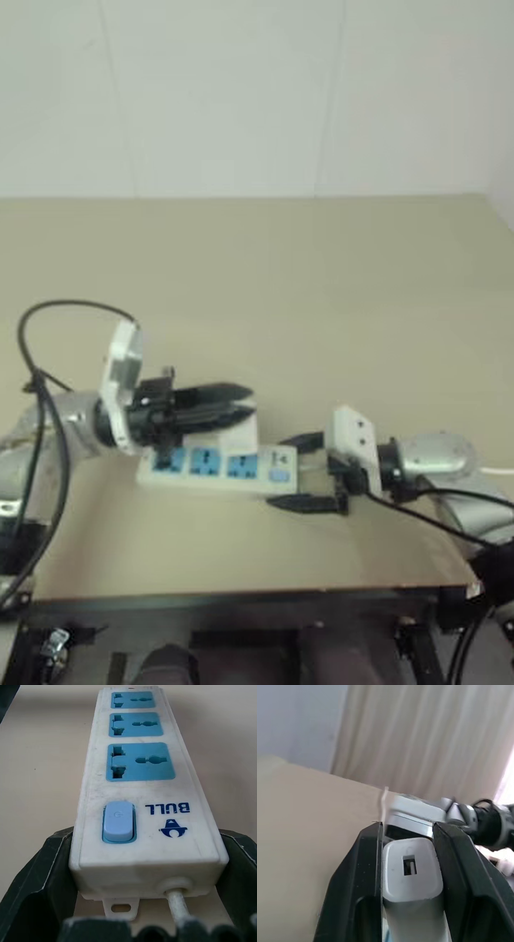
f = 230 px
The additional distance from the camera to the point at [465, 721], beyond the white charger at [412, 868], is 1.20m.
Measured in 3D, the distance from the point at [353, 753] to the point at [385, 717] is 0.27m.
The point at [504, 703] and the white charger at [412, 868] are 1.49m apart.
The point at [353, 753] sits 1.36m from the camera.
The front-to-back separation from the point at [409, 833] back to the point at [504, 703] is 1.09m.
In camera coordinates, the point at [385, 717] has a depth of 1.27m.
The camera sees the point at [392, 939] at a depth of 0.08m.
